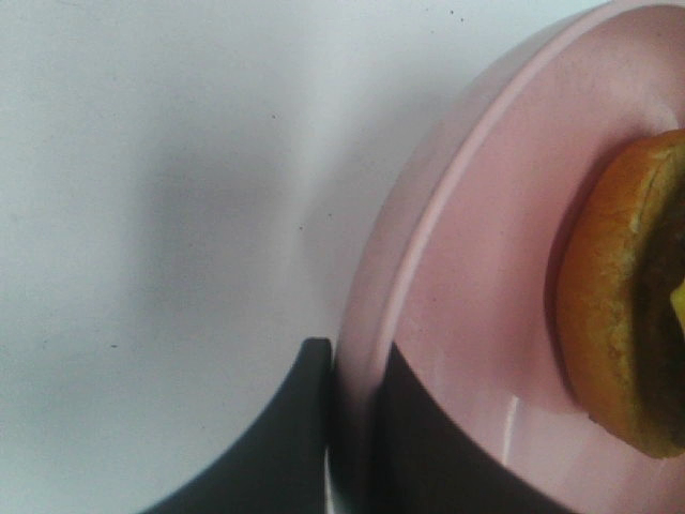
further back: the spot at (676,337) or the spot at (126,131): the spot at (126,131)
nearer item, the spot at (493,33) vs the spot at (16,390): the spot at (16,390)
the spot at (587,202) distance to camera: 161 mm
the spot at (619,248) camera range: 144 mm
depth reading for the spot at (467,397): 144 mm
